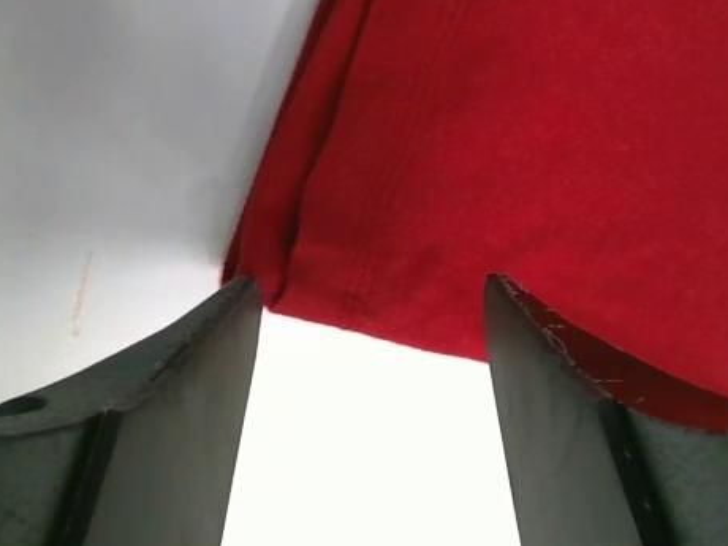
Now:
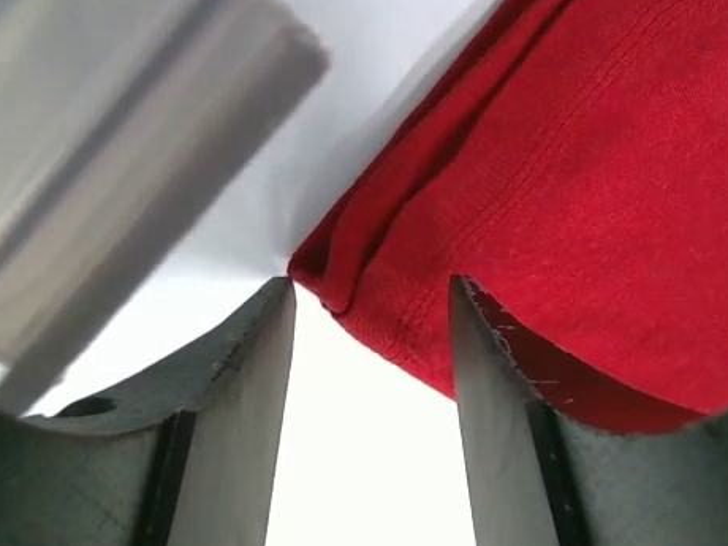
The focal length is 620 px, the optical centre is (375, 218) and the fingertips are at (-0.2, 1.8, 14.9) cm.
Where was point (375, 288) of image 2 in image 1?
[309, 267]
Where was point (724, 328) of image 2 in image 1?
[679, 209]
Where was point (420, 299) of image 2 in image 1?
[361, 268]
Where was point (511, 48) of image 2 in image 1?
[351, 9]
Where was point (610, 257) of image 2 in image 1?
[533, 174]
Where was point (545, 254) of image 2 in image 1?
[465, 189]
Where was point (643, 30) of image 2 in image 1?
out of view
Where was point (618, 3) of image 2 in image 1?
out of view
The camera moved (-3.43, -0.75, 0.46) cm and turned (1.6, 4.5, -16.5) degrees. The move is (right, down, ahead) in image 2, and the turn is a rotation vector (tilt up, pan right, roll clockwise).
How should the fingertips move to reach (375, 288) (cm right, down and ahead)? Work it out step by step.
Match in image 1: (309, 267)
Lens distortion: small
Corrected for the turn = (309, 267) rotated by (-1.6, -4.5, 16.5) degrees = (246, 257)
Disparity in x = 246 - 375 = -129 px
Pixels from centre = 246 - 375 = -129 px
Depth = (focal length * move right - pixels from centre * move ahead) / disparity = (620 * (-3.43) - (-129) * 0.46) / (-129) = (-2126.6 - (-59.34)) / (-129) = -2067.26 / (-129) = 16.0 cm
Right of the camera = (x - centre x) * depth / focal length = (375 - 375) * 16.0 / 620 = 0.0 cm
Down from the camera = (y - centre y) * depth / focal length = (288 - 218) * 16.0 / 620 = 1.8 cm
From the fingertips = (right, down, depth) - fingertips = (0.0, 1.8, 16.0) - (-0.2, 1.8, 14.9) = (0.2, 0.0, 1.1) cm
Would closing now pinch that exact spot? maybe
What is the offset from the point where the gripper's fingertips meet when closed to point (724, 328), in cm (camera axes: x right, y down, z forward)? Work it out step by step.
Match in image 1: (679, 209)
Lens distortion: small
Corrected for the turn = (679, 209) rotated by (-1.6, -4.5, 16.5) degrees = (610, 303)
Disparity in x = 610 - 724 = -114 px
Pixels from centre = 610 - 375 = 235 px
Depth = (focal length * move right - pixels from centre * move ahead) / disparity = (620 * (-3.43) - 235 * 0.46) / (-114) = (-2126.6 - 108.1) / (-114) = -2234.7 / (-114) = 19.6 cm
Right of the camera = (x - centre x) * depth / focal length = (724 - 375) * 19.6 / 620 = 11.0 cm
Down from the camera = (y - centre y) * depth / focal length = (328 - 218) * 19.6 / 620 = 3.5 cm
From the fingertips = (right, down, depth) - fingertips = (11.0, 3.5, 19.6) - (-0.2, 1.8, 14.9) = (11.2, 1.7, 4.7) cm
Would closing now pinch that exact spot? no
